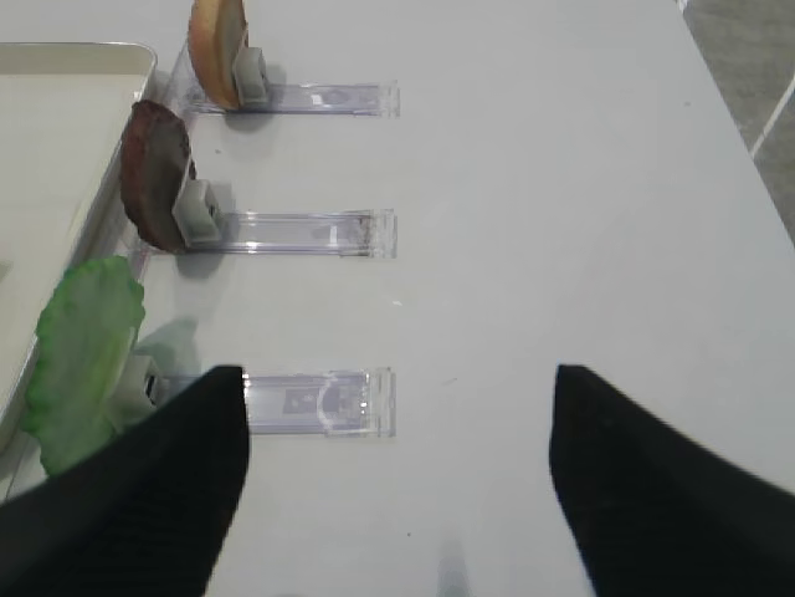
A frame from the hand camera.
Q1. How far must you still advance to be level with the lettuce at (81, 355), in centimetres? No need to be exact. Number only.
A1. 14

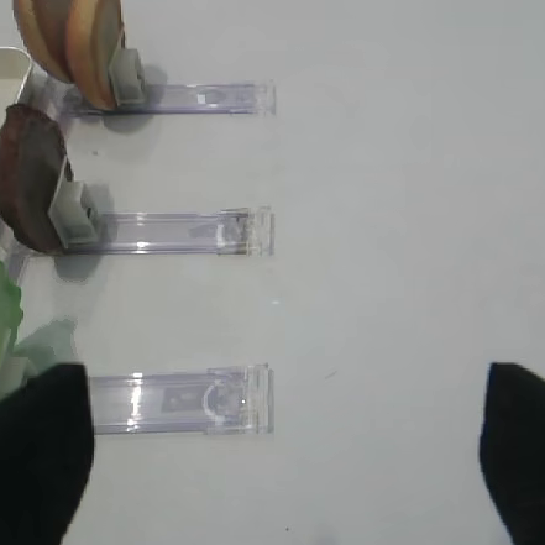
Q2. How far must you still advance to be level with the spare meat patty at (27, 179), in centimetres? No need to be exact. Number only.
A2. 24

